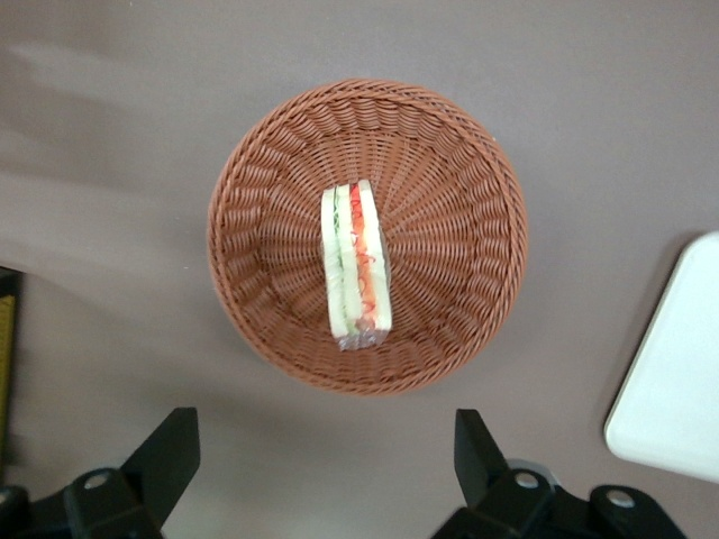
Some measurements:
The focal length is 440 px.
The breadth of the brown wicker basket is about 290 millimeters.
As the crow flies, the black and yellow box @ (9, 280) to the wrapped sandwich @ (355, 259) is 378 millimeters.
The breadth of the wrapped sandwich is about 53 millimeters.
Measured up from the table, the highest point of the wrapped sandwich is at 127 millimeters.
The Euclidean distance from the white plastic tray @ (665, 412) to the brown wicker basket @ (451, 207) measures 342 millimeters.
